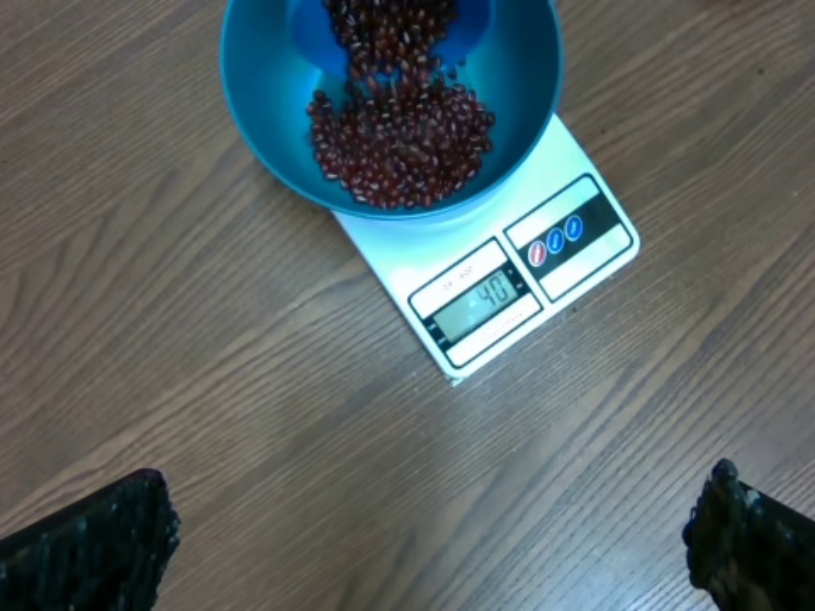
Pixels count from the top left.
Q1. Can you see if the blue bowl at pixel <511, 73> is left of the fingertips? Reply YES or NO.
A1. NO

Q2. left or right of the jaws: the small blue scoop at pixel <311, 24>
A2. left

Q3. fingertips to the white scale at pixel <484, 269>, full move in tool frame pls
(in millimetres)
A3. 25 right, then 58 down, then 249 forward

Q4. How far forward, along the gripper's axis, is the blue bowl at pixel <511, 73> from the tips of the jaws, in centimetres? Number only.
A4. 27.9

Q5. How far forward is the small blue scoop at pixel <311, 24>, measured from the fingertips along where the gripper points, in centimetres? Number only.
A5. 29.0

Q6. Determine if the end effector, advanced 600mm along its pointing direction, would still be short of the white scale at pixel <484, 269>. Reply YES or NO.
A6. NO

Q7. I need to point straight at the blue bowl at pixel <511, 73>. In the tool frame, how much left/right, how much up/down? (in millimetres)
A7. 40 right, then 53 up

